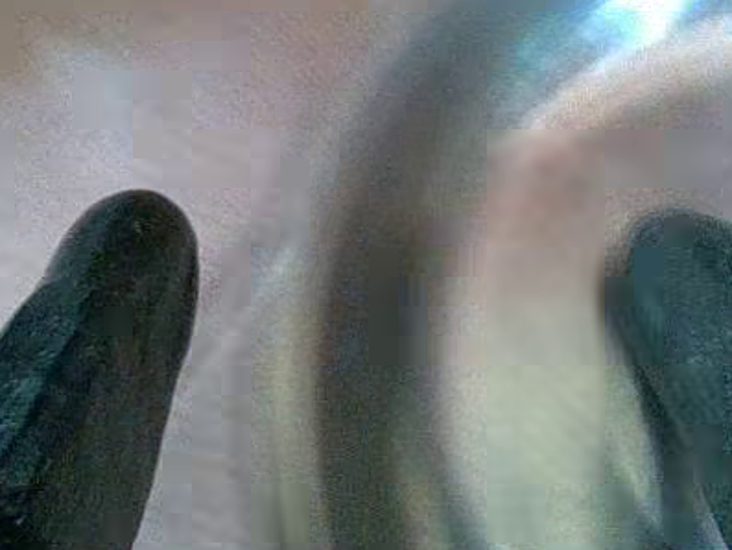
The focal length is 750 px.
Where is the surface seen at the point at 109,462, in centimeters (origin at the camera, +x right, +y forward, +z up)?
(-2.5, 7.3, -1.8)

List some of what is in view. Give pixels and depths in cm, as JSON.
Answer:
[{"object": "bowl", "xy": [554, 144], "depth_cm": 12.0}]

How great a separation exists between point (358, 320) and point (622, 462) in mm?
41

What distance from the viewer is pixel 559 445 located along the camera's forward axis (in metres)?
0.104

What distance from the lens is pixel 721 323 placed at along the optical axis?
8.1 cm

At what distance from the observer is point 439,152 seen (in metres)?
0.116

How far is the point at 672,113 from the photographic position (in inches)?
4.87

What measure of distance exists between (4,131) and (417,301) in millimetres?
89

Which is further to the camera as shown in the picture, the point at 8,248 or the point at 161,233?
the point at 8,248

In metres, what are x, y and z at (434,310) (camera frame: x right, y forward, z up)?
(0.010, 0.109, -0.005)

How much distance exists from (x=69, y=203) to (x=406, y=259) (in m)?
0.065

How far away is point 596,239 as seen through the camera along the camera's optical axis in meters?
0.117

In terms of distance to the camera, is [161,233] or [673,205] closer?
[161,233]

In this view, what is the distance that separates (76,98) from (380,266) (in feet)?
0.259

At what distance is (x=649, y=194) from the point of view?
120 mm

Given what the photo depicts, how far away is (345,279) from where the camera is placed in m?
0.108

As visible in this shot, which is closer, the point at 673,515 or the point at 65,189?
the point at 673,515

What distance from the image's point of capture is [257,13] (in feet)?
0.538
